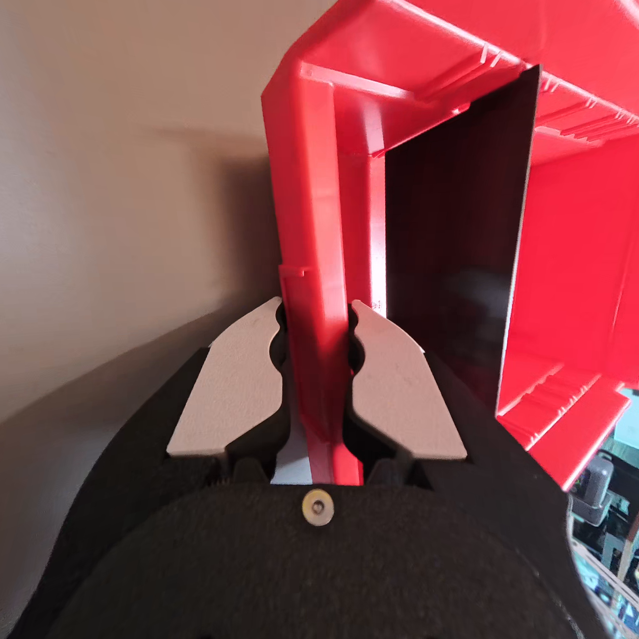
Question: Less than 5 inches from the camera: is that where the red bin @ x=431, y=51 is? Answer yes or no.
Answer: Yes

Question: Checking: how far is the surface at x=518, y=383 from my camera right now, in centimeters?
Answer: 23.5 centimeters

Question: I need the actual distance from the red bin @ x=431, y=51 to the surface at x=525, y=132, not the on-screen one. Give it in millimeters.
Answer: 47 millimeters

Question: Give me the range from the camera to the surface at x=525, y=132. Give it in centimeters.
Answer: 9.9 centimeters

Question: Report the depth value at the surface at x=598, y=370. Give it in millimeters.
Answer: 247 millimeters

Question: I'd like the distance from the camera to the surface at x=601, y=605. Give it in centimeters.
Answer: 232.4 centimeters

